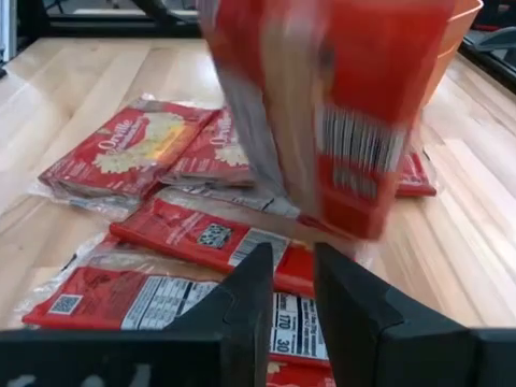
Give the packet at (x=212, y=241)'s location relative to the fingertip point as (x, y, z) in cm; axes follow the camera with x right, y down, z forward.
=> -4.3, 1.0, 10.7
